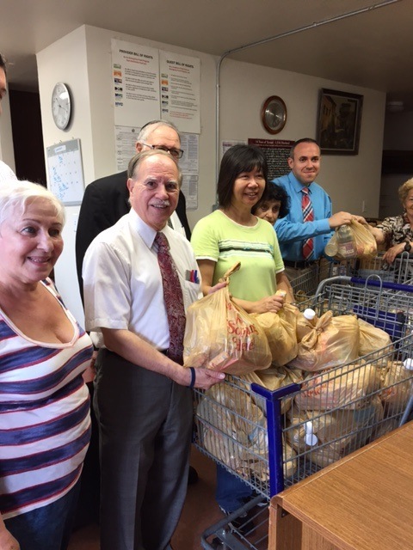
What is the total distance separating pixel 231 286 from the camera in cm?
170

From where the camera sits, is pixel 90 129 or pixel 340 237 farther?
pixel 90 129

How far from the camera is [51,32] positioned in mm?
2865

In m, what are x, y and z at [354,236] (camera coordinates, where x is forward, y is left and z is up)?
(2.16, -0.75, 0.20)

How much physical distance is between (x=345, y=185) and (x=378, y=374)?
3.98 meters

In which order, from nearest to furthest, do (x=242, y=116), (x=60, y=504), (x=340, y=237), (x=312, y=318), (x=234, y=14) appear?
(x=60, y=504) < (x=312, y=318) < (x=340, y=237) < (x=234, y=14) < (x=242, y=116)

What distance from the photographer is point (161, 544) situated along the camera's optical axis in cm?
157

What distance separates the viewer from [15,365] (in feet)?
3.01

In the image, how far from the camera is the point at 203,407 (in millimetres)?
1439

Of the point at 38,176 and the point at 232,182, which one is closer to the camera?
the point at 232,182

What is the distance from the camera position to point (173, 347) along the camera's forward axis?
4.32ft

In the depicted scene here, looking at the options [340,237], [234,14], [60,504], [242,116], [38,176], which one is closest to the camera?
[60,504]

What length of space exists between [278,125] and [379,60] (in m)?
1.02

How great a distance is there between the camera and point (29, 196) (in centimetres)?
98

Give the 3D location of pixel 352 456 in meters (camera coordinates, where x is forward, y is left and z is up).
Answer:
(0.93, -0.32, -0.40)

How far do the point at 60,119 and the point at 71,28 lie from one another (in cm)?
61

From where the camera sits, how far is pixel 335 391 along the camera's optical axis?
4.03ft

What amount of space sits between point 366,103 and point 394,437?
4.83 m

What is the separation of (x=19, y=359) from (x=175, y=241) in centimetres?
70

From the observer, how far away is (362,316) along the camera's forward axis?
170 cm

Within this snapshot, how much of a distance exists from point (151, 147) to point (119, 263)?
2.57 ft

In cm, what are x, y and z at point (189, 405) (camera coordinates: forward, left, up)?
(142, 6, -44)
